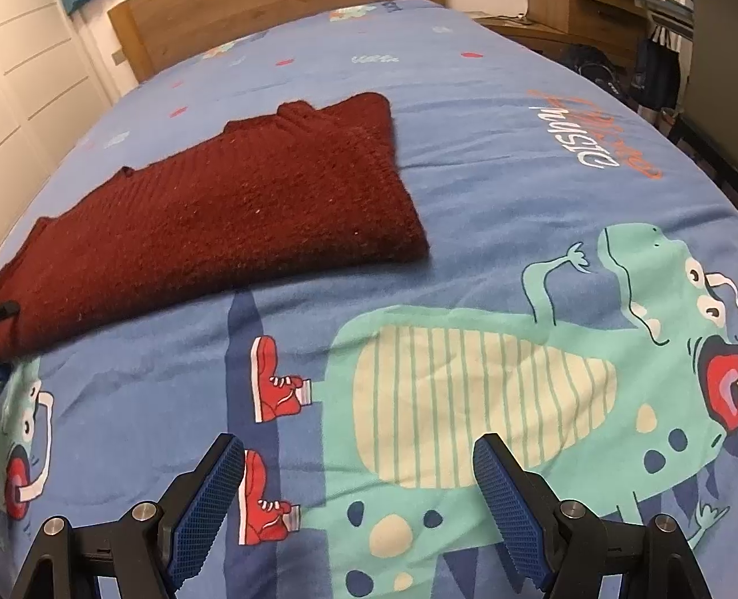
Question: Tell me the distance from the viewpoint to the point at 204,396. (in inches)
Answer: About 7.1 in from the camera.

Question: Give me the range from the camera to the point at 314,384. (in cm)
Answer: 17.6 cm, roughly.

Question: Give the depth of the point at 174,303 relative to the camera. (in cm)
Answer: About 21.8 cm.

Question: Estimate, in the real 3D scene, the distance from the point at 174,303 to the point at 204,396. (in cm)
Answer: I get 7.7 cm.

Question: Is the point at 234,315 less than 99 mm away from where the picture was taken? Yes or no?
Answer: No.

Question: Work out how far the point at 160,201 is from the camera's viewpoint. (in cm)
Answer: It's 26.3 cm away.

